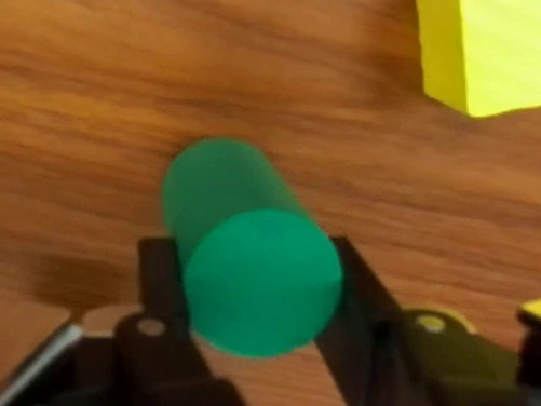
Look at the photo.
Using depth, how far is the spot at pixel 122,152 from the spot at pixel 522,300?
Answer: 11.3 centimetres
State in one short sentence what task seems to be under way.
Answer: The gripper seems to be picking up or placing a cylinder.
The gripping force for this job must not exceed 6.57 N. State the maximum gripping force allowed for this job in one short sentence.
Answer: The maximum gripping force allowed is 6.57 N.
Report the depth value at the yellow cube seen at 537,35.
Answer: 17.5 centimetres
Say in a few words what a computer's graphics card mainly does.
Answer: Renders images for display
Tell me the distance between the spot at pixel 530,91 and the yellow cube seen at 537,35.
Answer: 1.2 centimetres
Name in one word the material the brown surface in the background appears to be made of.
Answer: Wood
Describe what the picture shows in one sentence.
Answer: A dark gripper has its jaws on either side of a green cylinder above a brown wood-grain surface, with a bright yellow block in the top right corner.
